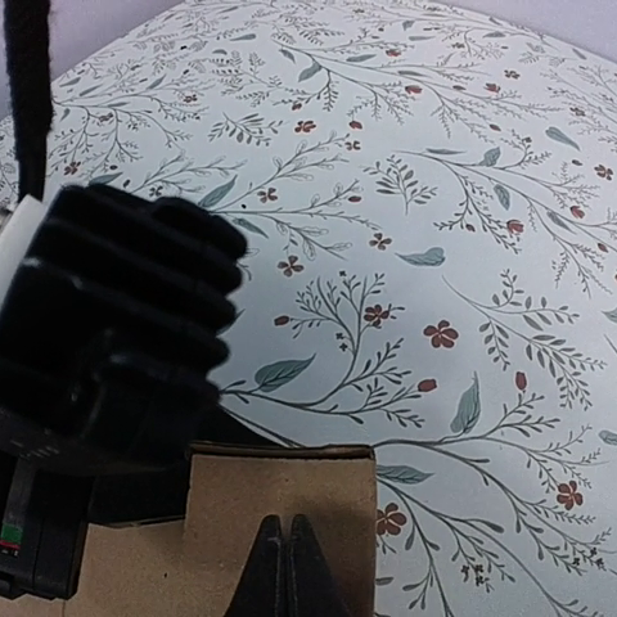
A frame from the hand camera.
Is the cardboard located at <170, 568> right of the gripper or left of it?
left
